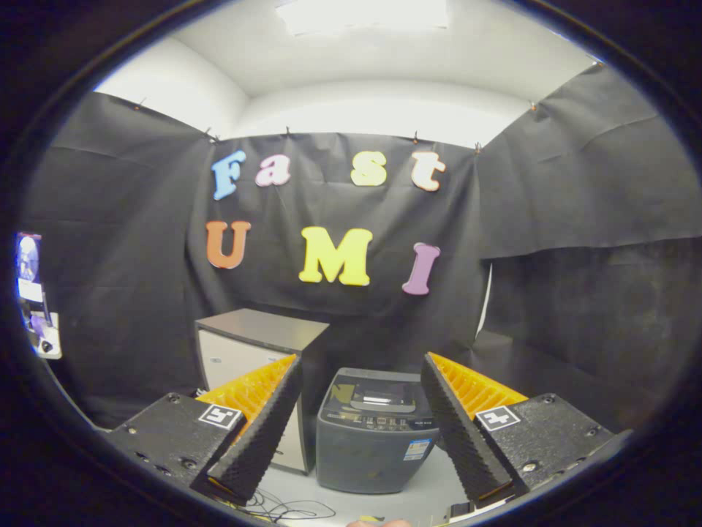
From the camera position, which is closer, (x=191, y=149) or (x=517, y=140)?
(x=517, y=140)

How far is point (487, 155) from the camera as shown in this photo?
2.219 feet

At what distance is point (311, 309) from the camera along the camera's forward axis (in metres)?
0.751

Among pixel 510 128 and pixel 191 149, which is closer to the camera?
pixel 510 128

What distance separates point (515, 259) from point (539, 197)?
25.5 centimetres

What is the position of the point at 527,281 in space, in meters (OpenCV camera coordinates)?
(0.574, 0.066, 0.610)

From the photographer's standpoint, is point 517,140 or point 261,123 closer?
point 517,140

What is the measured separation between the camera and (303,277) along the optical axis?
0.744 m

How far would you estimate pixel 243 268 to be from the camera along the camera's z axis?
30.26 inches

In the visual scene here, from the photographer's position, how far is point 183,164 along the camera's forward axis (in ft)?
2.598

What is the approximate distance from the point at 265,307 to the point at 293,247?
26.1 centimetres

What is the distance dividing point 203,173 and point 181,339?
32.76 inches

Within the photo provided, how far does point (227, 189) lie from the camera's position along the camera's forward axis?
0.778 meters

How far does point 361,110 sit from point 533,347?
1.152 metres

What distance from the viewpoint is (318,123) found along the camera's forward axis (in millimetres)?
747

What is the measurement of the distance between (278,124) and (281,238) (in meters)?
0.558

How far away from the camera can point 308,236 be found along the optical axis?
74.1 cm

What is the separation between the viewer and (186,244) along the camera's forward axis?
795 mm

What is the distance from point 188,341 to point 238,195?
2.419ft

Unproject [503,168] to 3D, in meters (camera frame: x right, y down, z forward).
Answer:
(0.539, -0.398, 0.648)

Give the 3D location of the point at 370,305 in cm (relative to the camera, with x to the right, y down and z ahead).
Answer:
(6.0, 15.3, 73.7)
